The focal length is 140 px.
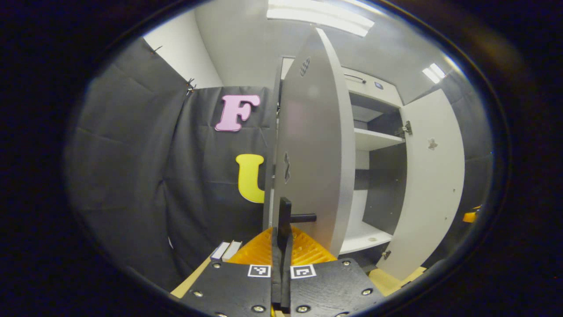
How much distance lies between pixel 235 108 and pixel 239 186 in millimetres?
488

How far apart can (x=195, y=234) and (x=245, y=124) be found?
78.7cm

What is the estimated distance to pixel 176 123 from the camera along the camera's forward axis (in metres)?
0.697

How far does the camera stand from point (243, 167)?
0.669m

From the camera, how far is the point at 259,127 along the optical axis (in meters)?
0.720

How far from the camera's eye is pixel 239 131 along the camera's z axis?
70.9cm

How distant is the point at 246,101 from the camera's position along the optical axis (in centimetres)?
74.1

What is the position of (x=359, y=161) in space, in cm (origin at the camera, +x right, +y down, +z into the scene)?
(30.6, 0.7, 48.7)

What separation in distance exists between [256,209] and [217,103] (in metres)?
0.741

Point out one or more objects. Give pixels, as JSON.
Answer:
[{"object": "shoe cabinet", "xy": [374, 141]}, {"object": "books", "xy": [222, 249]}]

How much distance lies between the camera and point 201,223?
61.6 cm

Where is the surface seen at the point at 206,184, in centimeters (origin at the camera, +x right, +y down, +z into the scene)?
(-39.3, 14.5, 65.4)

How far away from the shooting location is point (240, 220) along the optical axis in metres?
0.634

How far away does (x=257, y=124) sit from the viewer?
0.721 m

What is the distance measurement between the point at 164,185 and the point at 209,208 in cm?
33.7
